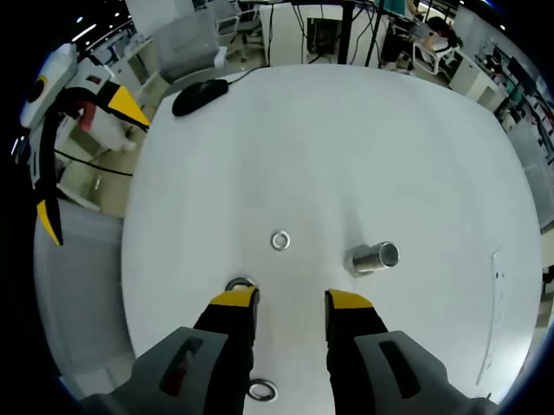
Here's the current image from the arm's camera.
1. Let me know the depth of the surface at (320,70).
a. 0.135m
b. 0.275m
b
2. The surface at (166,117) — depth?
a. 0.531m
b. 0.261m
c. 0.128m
b
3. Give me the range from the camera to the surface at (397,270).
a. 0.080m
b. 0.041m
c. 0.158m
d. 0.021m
c
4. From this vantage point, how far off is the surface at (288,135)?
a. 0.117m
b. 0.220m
b
